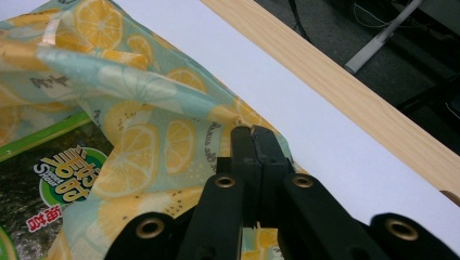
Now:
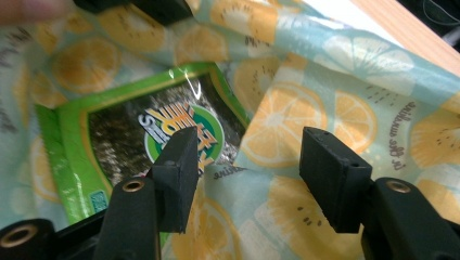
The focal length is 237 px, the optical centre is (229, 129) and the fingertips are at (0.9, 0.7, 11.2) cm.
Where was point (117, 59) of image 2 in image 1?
[18, 114]
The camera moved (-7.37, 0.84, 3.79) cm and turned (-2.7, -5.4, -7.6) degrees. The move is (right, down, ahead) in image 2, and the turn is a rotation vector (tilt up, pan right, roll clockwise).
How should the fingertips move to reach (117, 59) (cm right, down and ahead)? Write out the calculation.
In image 1: (18, 114)
Lens distortion: small
Without the rotation = (18, 114) rotated by (2.7, 5.4, 7.6) degrees = (58, 80)
Parallax in x = 58 − 117 = -59 px
Pixels from centre = 58 − 229 = -171 px
Depth = (focal length × move right − pixels from centre × move ahead) ÷ parallax = (237 × (-7.37) − (-171) × 3.79) ÷ (-59) = (-1746.69 − (-648.09)) ÷ (-59) = -1098.6 ÷ (-59) = 18.6 cm
Right of the camera ≈ -8.9 cm
Down from the camera ≈ -5.6 cm
From the fingertips = (right, down, depth) − fingertips = (-8.9, -5.6, 18.6) − (0.9, 0.7, 11.2) = (-9.8, -6.3, 7.4) cm
Between the fingers? no
